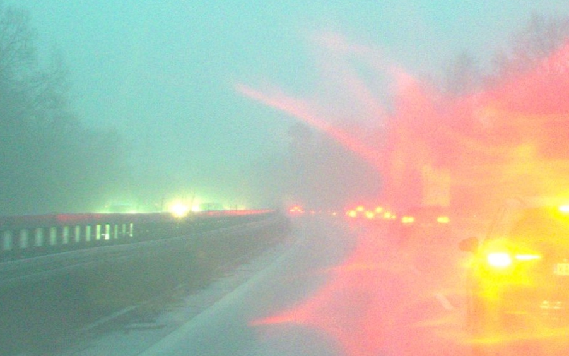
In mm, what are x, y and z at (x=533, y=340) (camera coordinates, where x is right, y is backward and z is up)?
(2066, -17856, -1342)

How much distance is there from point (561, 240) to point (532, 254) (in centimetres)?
27

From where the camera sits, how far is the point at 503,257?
1794 cm

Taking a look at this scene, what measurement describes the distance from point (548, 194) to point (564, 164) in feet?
0.92

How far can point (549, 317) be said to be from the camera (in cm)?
1782

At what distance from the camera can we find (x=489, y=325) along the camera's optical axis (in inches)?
702

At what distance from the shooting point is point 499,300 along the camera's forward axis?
58.6 ft

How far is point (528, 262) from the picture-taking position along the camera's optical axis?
18.0 metres

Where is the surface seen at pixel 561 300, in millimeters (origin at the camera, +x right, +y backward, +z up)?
(2299, -17890, -1011)

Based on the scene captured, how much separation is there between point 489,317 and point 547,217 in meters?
0.99

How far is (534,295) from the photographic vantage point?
17.8m

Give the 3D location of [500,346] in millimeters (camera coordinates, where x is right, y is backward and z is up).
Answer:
(1797, -17895, -1391)

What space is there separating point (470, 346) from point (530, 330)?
0.51m

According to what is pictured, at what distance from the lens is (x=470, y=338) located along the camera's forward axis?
58.9 ft

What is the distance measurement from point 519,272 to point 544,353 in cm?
70

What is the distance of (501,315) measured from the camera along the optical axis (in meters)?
18.0

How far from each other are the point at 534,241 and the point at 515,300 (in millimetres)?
513

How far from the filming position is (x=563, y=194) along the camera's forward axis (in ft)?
59.1
